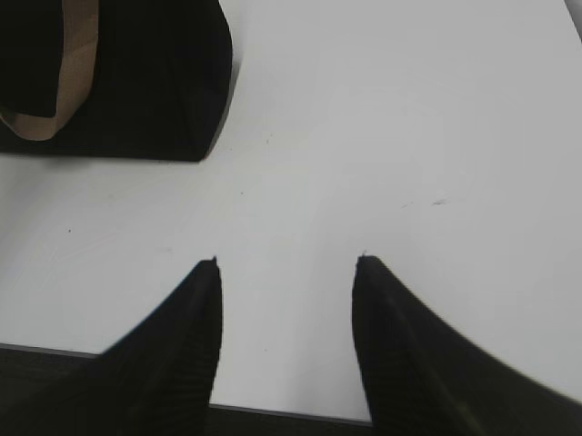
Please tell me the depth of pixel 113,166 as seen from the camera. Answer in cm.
about 42.2 cm
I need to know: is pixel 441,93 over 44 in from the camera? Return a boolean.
false
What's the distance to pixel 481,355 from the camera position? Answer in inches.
about 3.0 in
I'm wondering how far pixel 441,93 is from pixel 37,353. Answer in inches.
about 16.6 in
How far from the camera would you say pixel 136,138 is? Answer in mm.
about 406 mm
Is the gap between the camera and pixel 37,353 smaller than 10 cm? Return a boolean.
false
